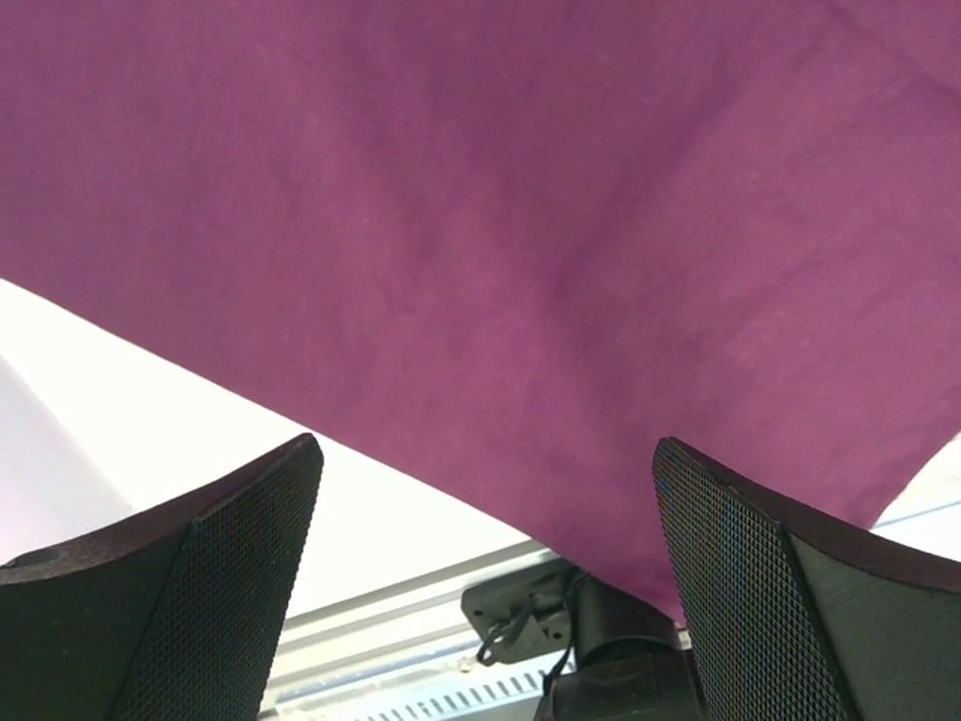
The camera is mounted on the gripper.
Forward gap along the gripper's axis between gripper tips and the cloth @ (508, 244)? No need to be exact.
~16 centimetres
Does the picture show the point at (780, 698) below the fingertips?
yes
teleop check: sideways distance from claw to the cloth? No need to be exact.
1 centimetre right
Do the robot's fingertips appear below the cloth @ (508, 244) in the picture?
yes
